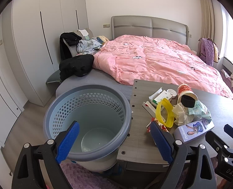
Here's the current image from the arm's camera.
Operator: Say the depth of the bin located at [89, 92]. Give it in inches. A rough figure will do.
Robot: 14 inches
Operator: Find which of the spot at [40, 86] and the spot at [162, 95] lies farther from the camera.
Robot: The spot at [40, 86]
Operator: What's the camera's distance to the spot at [83, 165]? Give it in inches. A rough figure will do.
Robot: 13 inches
Operator: In three-dimensional space, how far apart are the bin located at [89, 92] and the spot at [84, 50]? Give it in inches. A rough figure will do.
Robot: 53 inches
Operator: How far are the spot at [63, 26] and the spot at [119, 92] from each other? Give it in inches. A rough figure will do.
Robot: 73 inches
